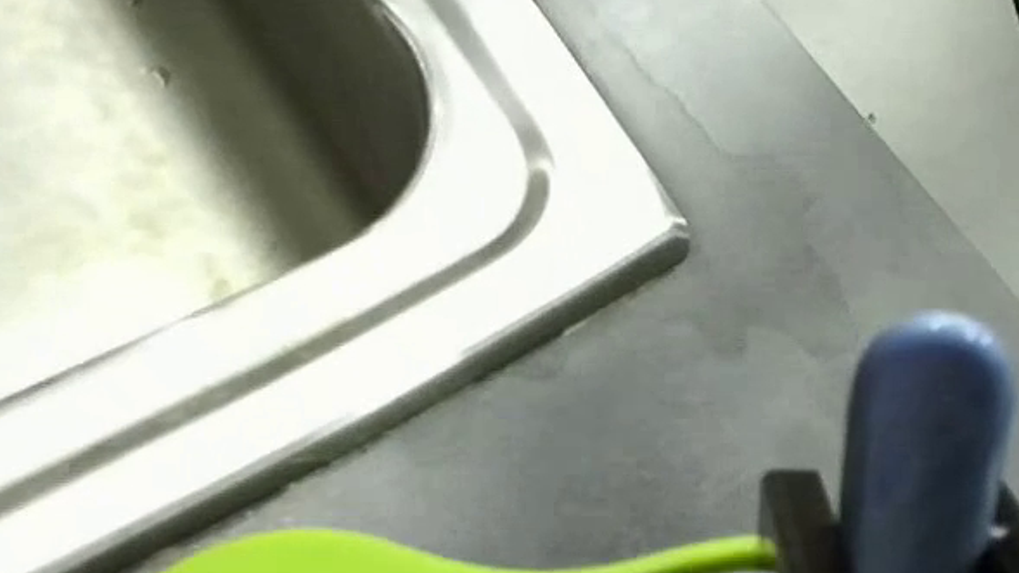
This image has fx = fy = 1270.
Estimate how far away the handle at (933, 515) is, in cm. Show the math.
True size ≈ 1.8 cm
Endpoints: (841, 500), (994, 526)
Size in the image = sqrt((994 - 841)^2 + (526 - 500)^2) = 155 px
Depth = focal length * true size / size in the image = 1270 * 1.8 / 155 = 14.7 cm
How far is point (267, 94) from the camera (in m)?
0.431
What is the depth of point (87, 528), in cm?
25.6
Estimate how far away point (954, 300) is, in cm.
31.7
